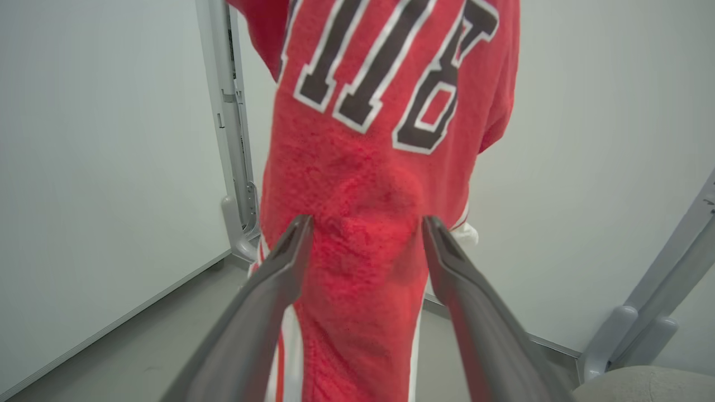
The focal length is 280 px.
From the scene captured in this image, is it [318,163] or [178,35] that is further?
[178,35]

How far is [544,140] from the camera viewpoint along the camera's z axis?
18.99 inches

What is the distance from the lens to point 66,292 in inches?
19.86

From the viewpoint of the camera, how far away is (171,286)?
71.2 centimetres

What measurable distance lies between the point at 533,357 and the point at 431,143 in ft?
0.267

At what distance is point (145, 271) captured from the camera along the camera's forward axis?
0.637 metres

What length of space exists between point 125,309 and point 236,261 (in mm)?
354

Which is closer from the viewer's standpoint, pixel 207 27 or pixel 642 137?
pixel 642 137

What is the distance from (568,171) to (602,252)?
6.87 inches

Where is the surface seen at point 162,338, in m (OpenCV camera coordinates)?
(-0.491, 0.294, 0.673)

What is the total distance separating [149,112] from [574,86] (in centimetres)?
79.0

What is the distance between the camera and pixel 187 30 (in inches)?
22.26

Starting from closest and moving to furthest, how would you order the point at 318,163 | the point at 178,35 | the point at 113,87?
the point at 318,163
the point at 113,87
the point at 178,35

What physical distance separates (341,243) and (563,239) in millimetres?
597

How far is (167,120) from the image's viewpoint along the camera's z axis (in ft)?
1.918

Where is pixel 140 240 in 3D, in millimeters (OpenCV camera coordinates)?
(-490, 43, 605)

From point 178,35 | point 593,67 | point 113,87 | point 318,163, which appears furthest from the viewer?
point 178,35

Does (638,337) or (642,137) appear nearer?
(642,137)

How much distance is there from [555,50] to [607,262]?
15.69 inches

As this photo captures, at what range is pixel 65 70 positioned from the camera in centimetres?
41.5

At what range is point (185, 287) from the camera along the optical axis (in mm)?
824

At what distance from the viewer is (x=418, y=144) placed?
0.352ft

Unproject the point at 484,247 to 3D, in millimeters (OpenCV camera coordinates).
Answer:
(287, 58, 615)
